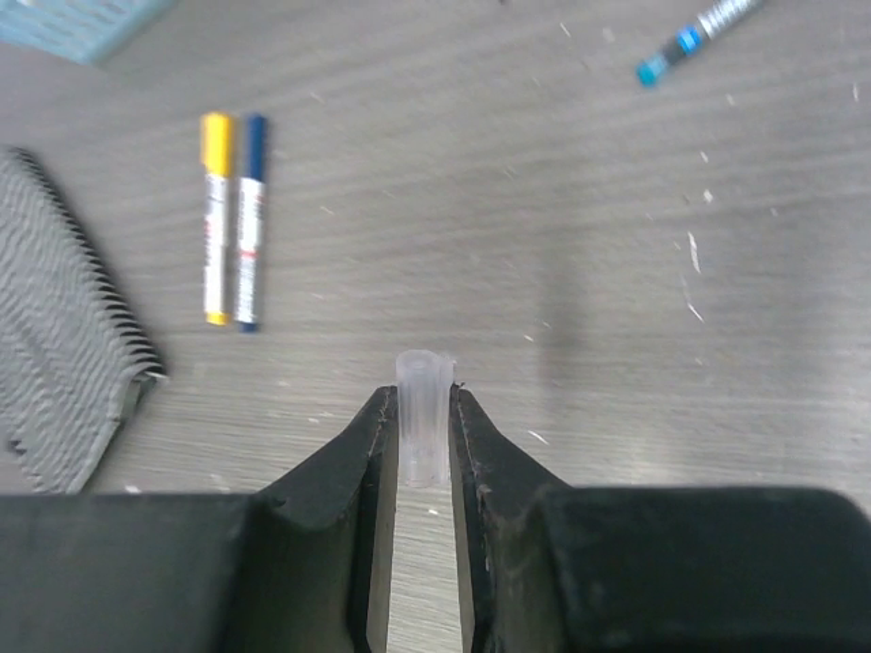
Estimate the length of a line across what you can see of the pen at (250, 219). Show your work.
True size: about 14.0 cm
Opposite edges: (247, 332), (254, 115)
Size in pixels = sqrt((254 - 247)^2 + (332 - 115)^2) = 217 px
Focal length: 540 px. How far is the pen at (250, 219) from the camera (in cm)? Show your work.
Depth = focal length * true size / size in pixels = 540 * 14.0 / 217 = 34.8 cm
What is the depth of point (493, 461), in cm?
9.1
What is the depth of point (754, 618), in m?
0.029
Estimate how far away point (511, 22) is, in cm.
27.2
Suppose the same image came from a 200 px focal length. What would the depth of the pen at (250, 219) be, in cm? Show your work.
Depth = focal length * true size / size in pixels = 200 * 14.0 / 217 = 12.9 cm
